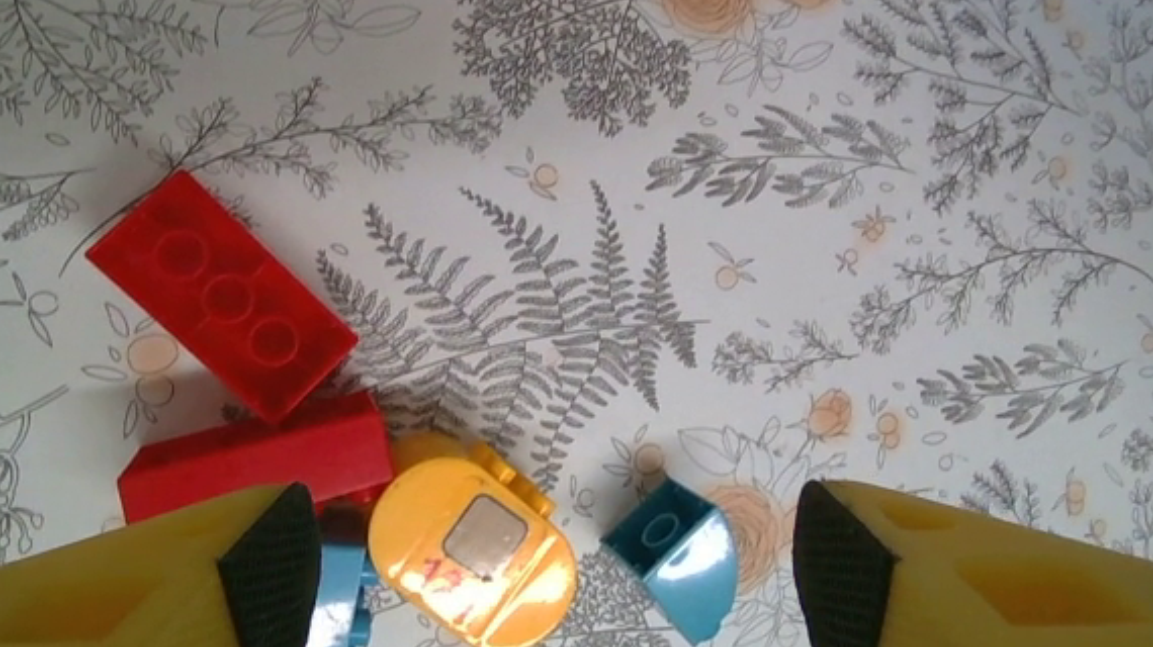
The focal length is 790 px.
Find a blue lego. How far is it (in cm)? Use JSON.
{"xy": [676, 542], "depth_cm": 23.2}
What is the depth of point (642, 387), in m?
0.261
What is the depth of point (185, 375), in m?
0.219
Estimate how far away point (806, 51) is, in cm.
28.4
